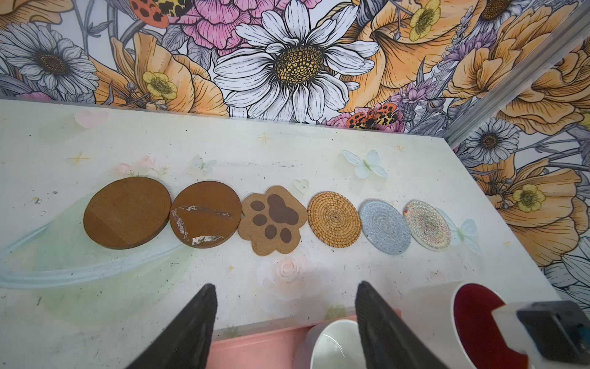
The spot at pixel (171,318) sits 10.3 inches from the camera.
Ranking the spot at pixel (270,171) and the spot at pixel (443,165) by depth, the farther comes out as the spot at pixel (443,165).
Depth-wise, of the spot at pixel (44,174) and the spot at pixel (122,71), the nearer is the spot at pixel (44,174).
From the viewpoint of this photo, the spot at pixel (365,45) is 16.8 inches away.
The spot at pixel (178,243) is at a depth of 12.2 inches.
